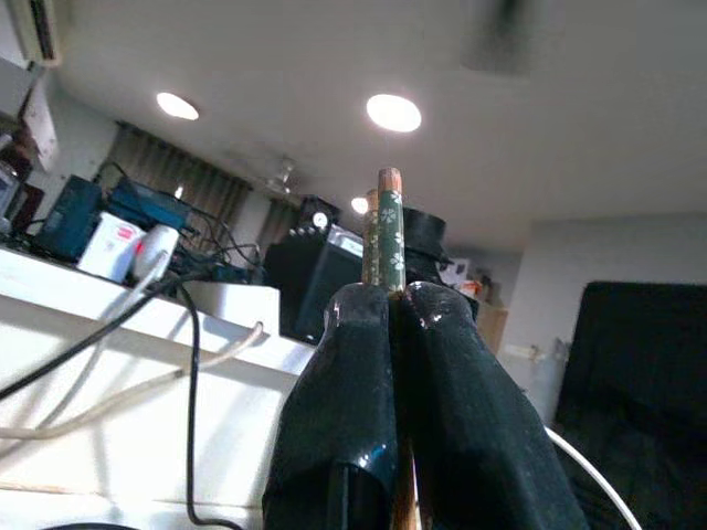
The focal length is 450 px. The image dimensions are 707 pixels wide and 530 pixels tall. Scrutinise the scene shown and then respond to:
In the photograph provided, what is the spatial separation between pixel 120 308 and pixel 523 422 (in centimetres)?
42.2

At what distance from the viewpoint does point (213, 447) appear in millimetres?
505

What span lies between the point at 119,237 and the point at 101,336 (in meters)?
0.14

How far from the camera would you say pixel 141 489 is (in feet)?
1.54

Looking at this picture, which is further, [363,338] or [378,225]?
[378,225]

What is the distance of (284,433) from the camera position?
0.204 ft

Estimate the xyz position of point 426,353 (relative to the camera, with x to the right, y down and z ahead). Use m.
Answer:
(0.011, 0.013, 0.071)

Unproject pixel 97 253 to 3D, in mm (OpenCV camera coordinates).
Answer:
(-273, -16, 468)

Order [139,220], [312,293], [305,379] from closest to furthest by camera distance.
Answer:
[305,379], [139,220], [312,293]

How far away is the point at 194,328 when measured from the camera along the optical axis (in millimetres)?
419

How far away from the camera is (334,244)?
26.58 inches

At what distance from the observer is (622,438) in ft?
1.83

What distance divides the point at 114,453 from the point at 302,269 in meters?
0.34

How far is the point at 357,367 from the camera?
0.206ft

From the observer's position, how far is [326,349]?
2.73 inches

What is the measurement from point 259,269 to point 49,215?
215mm

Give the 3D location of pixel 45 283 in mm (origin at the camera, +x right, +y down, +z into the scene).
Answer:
(-274, 13, 391)

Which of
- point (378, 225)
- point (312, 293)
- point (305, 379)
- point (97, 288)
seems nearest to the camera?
point (305, 379)

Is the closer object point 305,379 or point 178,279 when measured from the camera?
point 305,379

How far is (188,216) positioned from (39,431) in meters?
0.25

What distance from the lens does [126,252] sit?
1.581 feet

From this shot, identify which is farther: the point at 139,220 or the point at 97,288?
the point at 139,220

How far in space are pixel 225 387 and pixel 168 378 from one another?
11.4 cm
